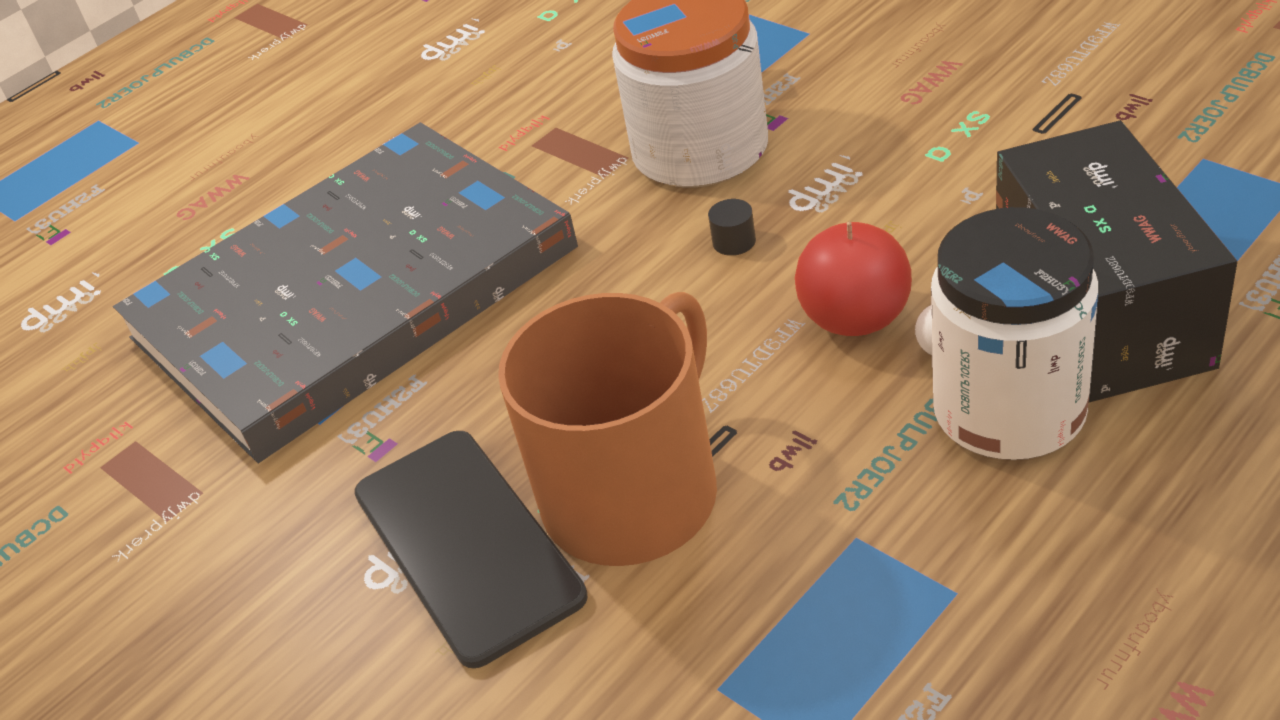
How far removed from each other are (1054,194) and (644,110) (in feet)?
0.845

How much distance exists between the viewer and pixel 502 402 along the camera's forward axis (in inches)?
31.26

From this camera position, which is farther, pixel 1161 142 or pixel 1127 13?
pixel 1127 13

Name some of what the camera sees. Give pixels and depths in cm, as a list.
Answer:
- cylinder (732, 227): 83.9 cm
- book (343, 285): 84.8 cm

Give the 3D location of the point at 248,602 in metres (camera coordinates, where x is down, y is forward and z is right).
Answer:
(0.121, 0.719, -0.195)

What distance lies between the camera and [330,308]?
834mm

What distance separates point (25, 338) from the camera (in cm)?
90.1

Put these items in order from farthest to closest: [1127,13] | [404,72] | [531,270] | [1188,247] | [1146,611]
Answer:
[404,72], [1127,13], [531,270], [1188,247], [1146,611]

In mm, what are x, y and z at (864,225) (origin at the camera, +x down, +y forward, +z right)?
(-72, 770, 120)

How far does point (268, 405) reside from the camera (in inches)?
30.80

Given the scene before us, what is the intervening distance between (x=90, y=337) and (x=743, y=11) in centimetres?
44.7

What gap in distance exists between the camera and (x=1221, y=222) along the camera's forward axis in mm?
809

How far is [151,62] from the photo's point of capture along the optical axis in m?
1.130

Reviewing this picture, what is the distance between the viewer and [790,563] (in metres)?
0.685

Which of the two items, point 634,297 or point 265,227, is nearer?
point 634,297

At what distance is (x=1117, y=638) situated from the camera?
24.75 inches

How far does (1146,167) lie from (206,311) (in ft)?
1.744

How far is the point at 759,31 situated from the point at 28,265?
525mm
